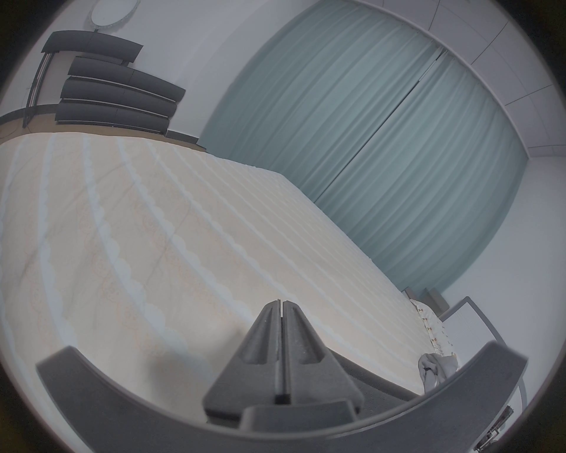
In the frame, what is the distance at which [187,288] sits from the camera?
13.9 cm

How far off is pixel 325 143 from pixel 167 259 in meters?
1.400

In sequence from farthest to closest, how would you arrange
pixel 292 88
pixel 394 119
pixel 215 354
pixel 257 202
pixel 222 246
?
pixel 292 88
pixel 394 119
pixel 257 202
pixel 222 246
pixel 215 354

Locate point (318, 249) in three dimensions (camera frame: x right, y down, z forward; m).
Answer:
(0.109, 0.072, 0.459)

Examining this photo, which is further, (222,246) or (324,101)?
(324,101)

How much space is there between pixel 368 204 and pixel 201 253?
1.340m

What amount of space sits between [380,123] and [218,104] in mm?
1772

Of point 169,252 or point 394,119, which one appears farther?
point 394,119

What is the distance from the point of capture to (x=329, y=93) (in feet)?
3.529

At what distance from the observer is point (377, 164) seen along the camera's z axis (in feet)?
3.617

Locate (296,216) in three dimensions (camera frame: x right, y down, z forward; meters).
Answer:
(0.051, -0.039, 0.572)

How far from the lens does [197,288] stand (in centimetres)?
14.8

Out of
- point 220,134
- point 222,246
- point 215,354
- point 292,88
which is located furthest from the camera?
point 220,134

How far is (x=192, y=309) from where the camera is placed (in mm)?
127

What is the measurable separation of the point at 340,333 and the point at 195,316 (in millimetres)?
243

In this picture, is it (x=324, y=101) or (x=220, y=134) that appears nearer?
(x=324, y=101)

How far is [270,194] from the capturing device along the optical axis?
22.84 inches

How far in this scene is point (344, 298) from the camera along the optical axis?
33.4 cm

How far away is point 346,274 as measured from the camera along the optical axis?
46.3 centimetres

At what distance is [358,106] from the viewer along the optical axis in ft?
3.368

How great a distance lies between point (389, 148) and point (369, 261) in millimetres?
943

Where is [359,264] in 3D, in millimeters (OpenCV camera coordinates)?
(363, 182, 665)

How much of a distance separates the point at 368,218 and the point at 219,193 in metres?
1.264
